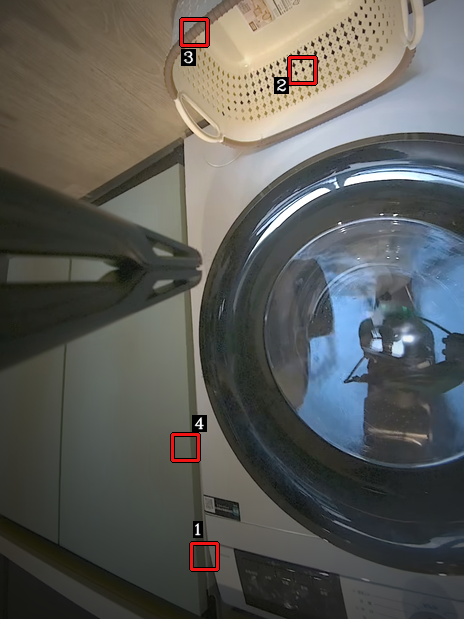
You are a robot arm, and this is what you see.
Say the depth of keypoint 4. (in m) Approximately 0.536 meters
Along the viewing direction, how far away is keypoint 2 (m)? Approximately 0.454 meters
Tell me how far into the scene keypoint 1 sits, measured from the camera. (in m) Approximately 0.503 meters
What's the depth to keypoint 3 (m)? Approximately 0.307 meters
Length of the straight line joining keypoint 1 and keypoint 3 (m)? Approximately 0.695 meters
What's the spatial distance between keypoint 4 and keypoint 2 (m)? Approximately 0.634 meters
